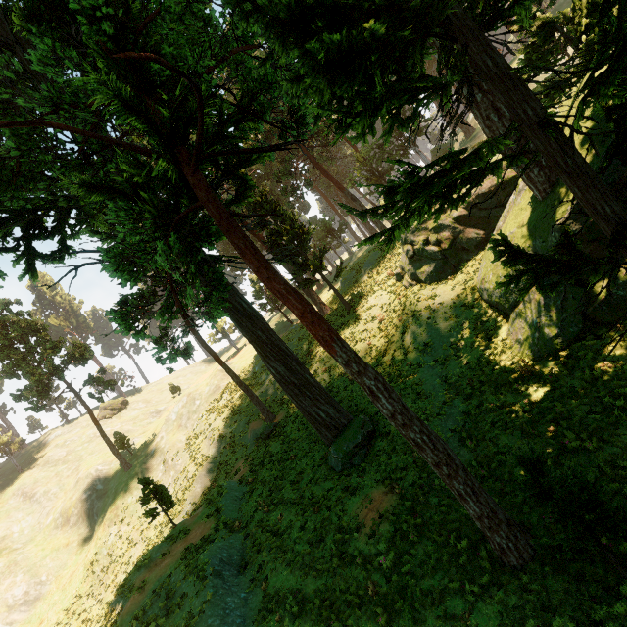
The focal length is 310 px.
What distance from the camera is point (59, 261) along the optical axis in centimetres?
1753

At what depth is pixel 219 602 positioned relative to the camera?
40.2ft

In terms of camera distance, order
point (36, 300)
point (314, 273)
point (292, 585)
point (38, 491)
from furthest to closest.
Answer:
point (36, 300) → point (38, 491) → point (314, 273) → point (292, 585)

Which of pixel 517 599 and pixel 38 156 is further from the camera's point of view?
pixel 38 156

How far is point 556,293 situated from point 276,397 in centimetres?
2298

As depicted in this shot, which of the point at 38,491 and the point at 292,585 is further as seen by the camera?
the point at 38,491

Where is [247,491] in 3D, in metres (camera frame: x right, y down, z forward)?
(-3.96, 10.63, 18.75)

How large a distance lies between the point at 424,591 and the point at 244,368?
3251 cm

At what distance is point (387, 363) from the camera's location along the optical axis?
64.4 ft

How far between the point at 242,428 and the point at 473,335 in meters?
20.5

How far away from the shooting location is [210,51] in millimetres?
9109

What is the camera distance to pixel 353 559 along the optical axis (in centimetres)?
1095

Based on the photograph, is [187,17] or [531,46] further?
[531,46]

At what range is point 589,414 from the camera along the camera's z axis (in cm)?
970

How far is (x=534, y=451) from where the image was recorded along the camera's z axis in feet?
22.7

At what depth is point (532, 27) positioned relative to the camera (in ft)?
43.9

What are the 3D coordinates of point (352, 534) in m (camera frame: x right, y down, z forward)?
(1.47, 8.37, 11.88)

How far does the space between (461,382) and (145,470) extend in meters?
34.5

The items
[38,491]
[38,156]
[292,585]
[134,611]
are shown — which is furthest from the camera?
[38,491]

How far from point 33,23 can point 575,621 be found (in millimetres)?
24405

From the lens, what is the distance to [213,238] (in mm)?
11680

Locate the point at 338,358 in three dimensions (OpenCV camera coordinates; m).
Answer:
(0.68, 1.21, 8.54)

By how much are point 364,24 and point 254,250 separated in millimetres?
5693
